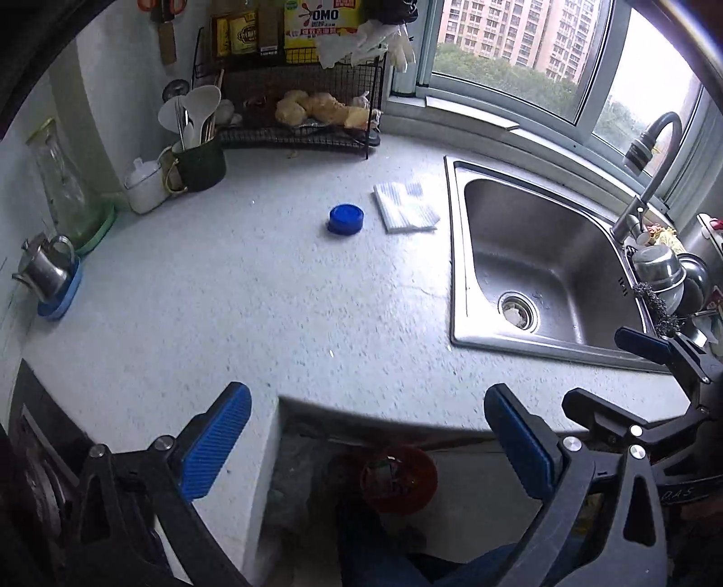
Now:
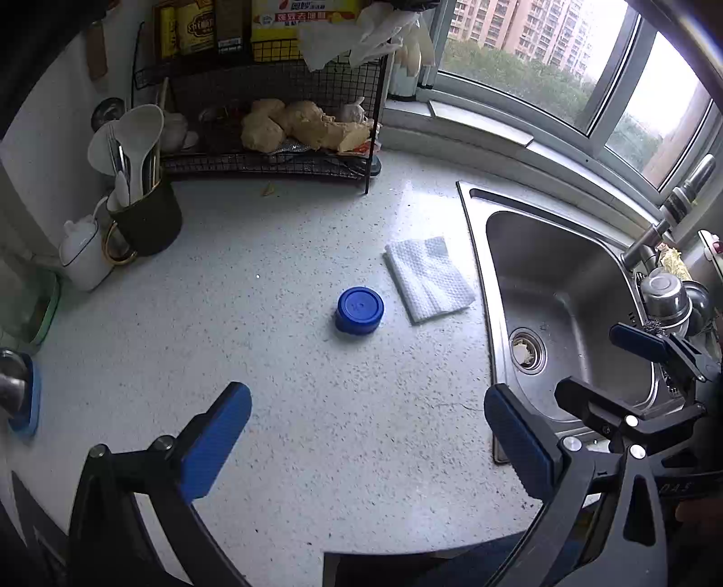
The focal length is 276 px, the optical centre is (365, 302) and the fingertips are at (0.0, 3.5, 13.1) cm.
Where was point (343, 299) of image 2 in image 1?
[334, 210]
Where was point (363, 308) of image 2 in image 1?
[347, 215]
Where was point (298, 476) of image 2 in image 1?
[276, 321]
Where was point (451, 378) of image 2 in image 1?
[413, 270]
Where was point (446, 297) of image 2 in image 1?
[416, 218]
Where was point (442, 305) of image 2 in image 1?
[412, 222]
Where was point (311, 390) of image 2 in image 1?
[300, 264]
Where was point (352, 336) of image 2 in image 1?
[338, 235]
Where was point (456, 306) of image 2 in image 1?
[424, 224]
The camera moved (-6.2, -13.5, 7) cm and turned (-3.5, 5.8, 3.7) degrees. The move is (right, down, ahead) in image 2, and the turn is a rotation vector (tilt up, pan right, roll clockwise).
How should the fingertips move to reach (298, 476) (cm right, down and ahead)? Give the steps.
In image 1: (276, 321)
Lens distortion: too large to triangulate
Estimated depth ≈ 19.3 cm
Right of the camera ≈ -5.6 cm
Down from the camera ≈ 14.6 cm
From the fingertips = (right, down, depth) - fingertips = (-5.6, 14.6, 19.3) - (0.0, 3.5, 13.1) = (-5.6, 11.1, 6.2) cm
Would the fingertips close on that exact spot? no
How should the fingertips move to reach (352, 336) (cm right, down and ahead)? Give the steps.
In image 1: (338, 235)
Lens distortion: small
Without the rotation = (338, 235) rotated by (3.5, -5.8, -3.7) degrees = (304, 218)
Shift in y = 218 - 336 = -118 px
Pixels from centre = 218 - 302 = -84 px
Depth = (focal length × move down - pixels from centre × move ahead) / shift = (276 × (-13.5) - (-84) × 7) / (-118) = (-3726 - (-588)) / (-118) = -3138 / (-118) = 26.6 cm
Right of the camera = (x - centre x) × depth / focal length = (352 - 365) × 26.6 / 276 = -1.3 cm
Down from the camera = (y - centre y) × depth / focal length = (336 - 302) × 26.6 / 276 = 3.3 cm
From the fingertips = (right, down, depth) - fingertips = (-1.3, 3.3, 26.6) - (0.0, 3.5, 13.1) = (-1.3, -0.2, 13.5) cm
Would the fingertips close on that exact spot? no
